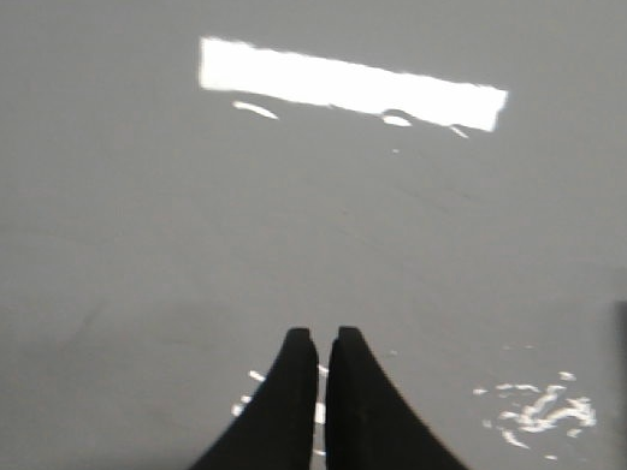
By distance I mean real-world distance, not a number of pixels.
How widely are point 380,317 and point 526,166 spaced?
0.270 ft

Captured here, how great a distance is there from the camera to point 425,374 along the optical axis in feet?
0.644

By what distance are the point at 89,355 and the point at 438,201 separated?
0.400 feet

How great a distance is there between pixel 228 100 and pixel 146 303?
0.069 meters

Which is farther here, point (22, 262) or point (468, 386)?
point (468, 386)

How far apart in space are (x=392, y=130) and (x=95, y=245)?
0.343 ft

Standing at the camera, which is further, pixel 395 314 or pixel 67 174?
pixel 395 314

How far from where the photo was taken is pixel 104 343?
0.171 m

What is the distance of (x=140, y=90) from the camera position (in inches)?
7.23

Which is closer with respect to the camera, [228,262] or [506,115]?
[228,262]

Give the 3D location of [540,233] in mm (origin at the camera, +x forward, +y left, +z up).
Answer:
(217, -84, 1)

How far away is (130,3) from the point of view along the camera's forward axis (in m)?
0.186

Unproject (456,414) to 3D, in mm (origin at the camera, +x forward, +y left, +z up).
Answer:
(196, -47, -58)

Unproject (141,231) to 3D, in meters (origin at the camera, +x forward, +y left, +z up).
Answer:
(0.178, 0.051, 0.001)

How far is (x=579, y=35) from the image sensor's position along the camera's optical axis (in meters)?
0.237

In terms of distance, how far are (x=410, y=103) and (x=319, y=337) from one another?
0.127m

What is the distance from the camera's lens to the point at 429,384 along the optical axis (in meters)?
0.196

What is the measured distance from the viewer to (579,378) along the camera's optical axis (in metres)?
0.209

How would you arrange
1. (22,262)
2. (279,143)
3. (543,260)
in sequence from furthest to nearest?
(543,260), (279,143), (22,262)

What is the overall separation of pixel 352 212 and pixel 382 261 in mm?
19

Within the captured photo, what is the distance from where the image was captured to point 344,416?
8.8 centimetres

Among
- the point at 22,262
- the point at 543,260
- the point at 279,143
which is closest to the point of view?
the point at 22,262

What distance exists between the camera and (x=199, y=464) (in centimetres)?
7.1
